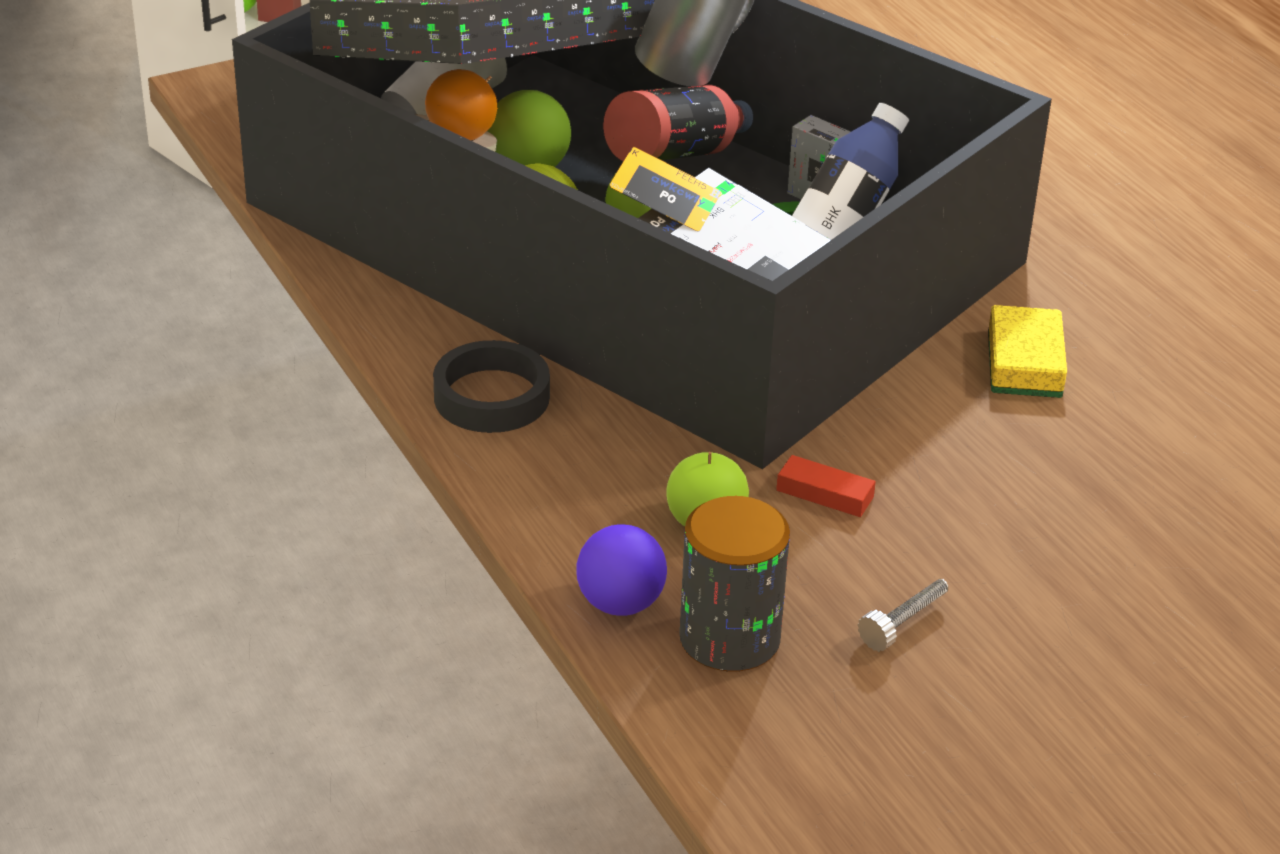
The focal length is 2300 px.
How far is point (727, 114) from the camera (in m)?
2.091
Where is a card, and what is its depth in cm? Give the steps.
Position in the image: (665, 189)
Edge pixels: (621, 166), (710, 212)
Apparent span = √((710 − 621)² + (212 − 166)²) = 100 px
Real span ≈ 8.5 cm
Depth = focal length × real span ÷ apparent span = 2300 × 8.5 ÷ 100 = 195.5 cm
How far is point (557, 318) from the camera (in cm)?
192.1
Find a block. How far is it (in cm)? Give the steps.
Position in the image: (826, 486)
Edge pixels: (780, 471), (871, 500)
Apparent span = √((871 − 780)² + (500 − 471)²) = 96 px
Real span ≈ 7.6 cm
Depth = focal length × real span ÷ apparent span = 2300 × 7.6 ÷ 96 = 182.1 cm
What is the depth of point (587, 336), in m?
1.906
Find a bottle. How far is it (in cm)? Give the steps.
Position in the image: (854, 175)
Edge pixels: (822, 234), (895, 109)
Apparent span = √((895 − 822)² + (234 − 109)²) = 145 px
Real span ≈ 12.8 cm
Depth = focal length × real span ÷ apparent span = 2300 × 12.8 ÷ 145 = 203.0 cm
